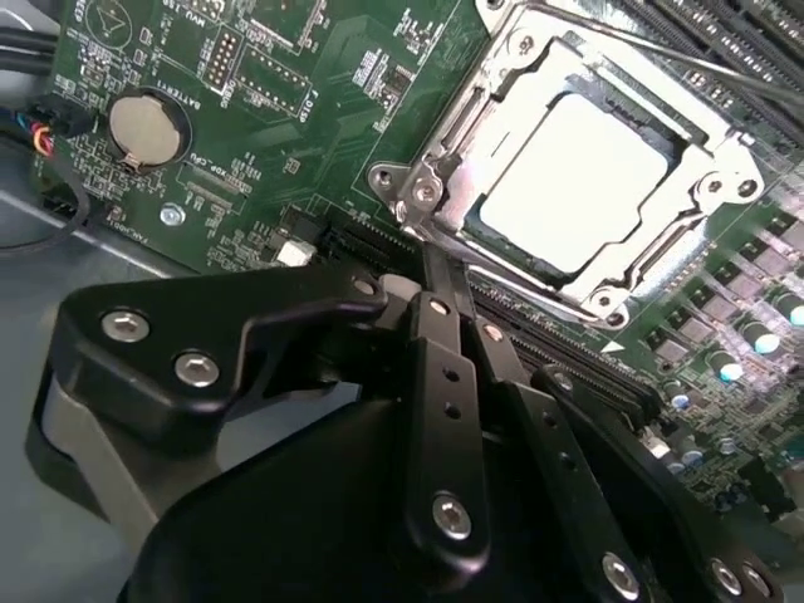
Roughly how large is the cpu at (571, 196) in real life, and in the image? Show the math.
True size ≈ 4.4 cm
Endpoints: (530, 252), (625, 124)
Size in the image = √((625 − 530)² + (252 − 124)²) = 159 px
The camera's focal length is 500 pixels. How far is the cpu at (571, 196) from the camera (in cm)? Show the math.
Depth = focal length × true size / size in the image = 500 × 4.4 / 159 = 13.8 cm
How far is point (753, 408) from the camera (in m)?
0.195
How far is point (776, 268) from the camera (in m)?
0.157
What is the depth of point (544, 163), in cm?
14.2
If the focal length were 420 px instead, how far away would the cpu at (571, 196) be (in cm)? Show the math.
Depth = focal length × true size / size in the image = 420 × 4.4 / 159 = 11.6 cm
